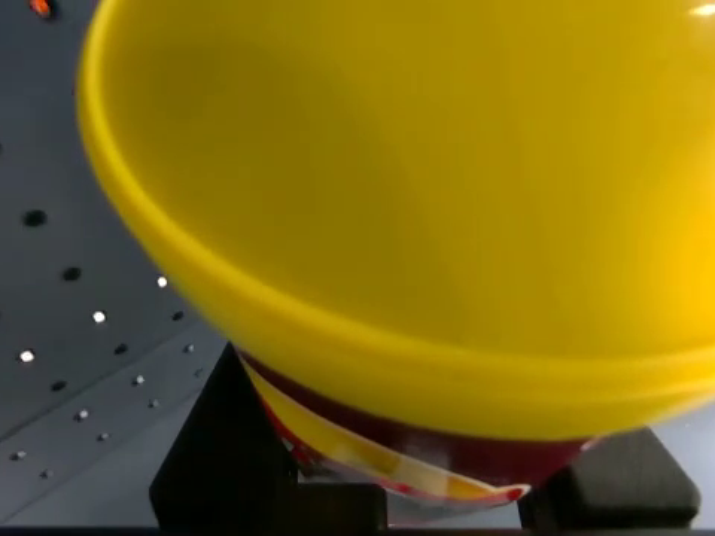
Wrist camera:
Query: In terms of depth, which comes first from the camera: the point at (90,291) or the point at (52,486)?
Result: the point at (90,291)
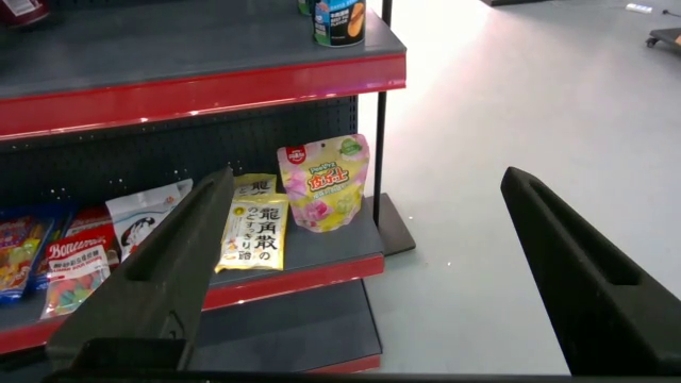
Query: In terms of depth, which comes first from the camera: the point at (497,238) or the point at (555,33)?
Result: the point at (497,238)
